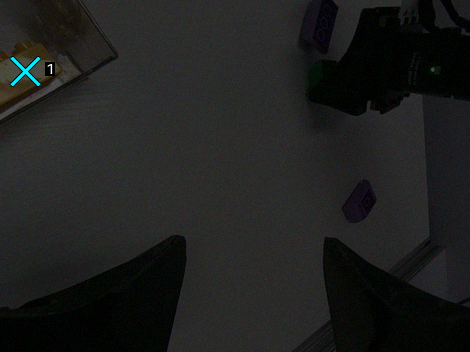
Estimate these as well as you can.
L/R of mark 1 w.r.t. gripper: left
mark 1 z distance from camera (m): 0.198
